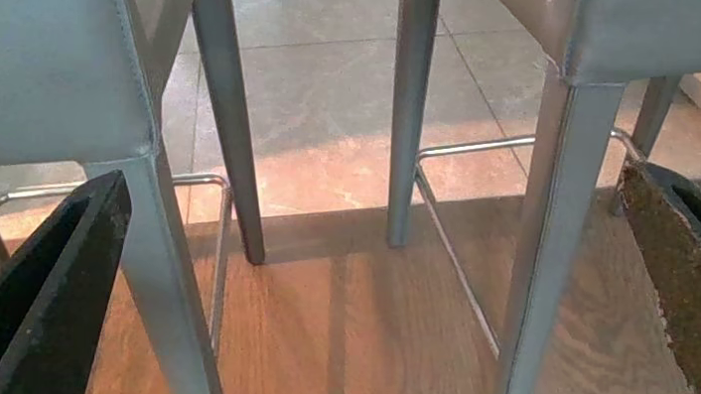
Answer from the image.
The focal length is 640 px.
sensor-to-spot at pixel 539,240 distance:
49.9 centimeters
the spot at pixel 365,45 distance to camera:
149.0 centimeters
the spot at pixel 361,310 camera depth:
92.9 centimeters
the spot at pixel 379,385 observed depth:
83.6 centimeters
line length the spot at pixel 539,240 to the spot at pixel 379,385:
41.4 centimeters
